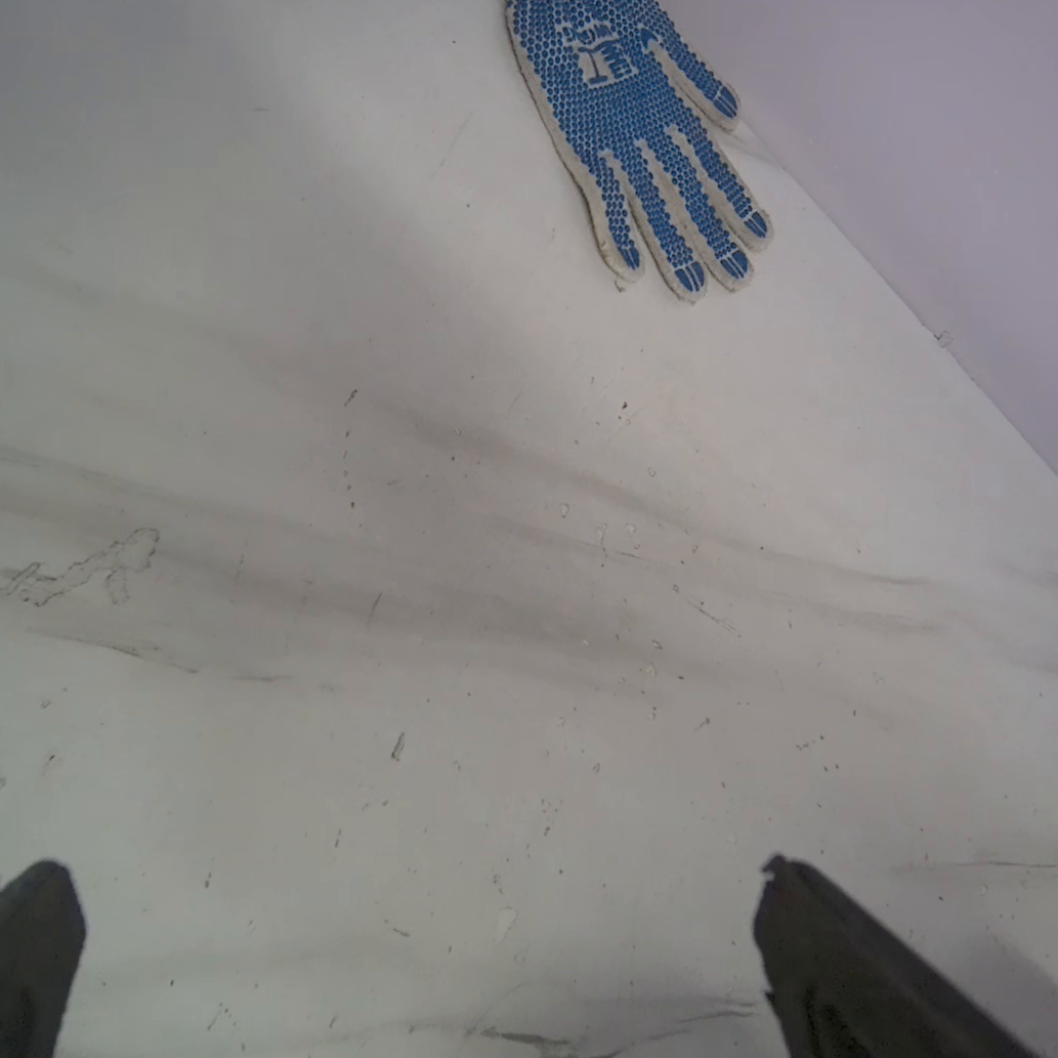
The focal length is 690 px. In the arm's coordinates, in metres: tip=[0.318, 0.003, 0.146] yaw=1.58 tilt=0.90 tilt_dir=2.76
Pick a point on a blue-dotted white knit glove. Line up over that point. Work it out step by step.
Blue-dotted white knit glove: at (614, 70)
Going straight down, the gripper lands at: (242, 834)
Error right in the picture: about 0.158 m
Error up in the picture: about 0.342 m
Picture right, in the arm's axes = (cos(yaw), sin(yaw)) = (cos(1.58), sin(1.58)) = (-0.009, 1.000)
Picture up, in the arm's axes = (-sin(yaw), cos(yaw)) = (-1.000, -0.009)
Move = error right * picture right + error up * picture up = 0.158 * (-0.009, 1.000) + 0.342 * (-1.000, -0.009) = (-0.343, 0.155) m
New position = tip + move = (0.318, 0.003) + (-0.343, 0.155) = (-0.025, 0.158) m
Distance to move = sqrt((-0.343)^2 + 0.155^2) = 0.376 m
Lined up before the move (within 0.02 m)? 0.376 >= 0.02, so no
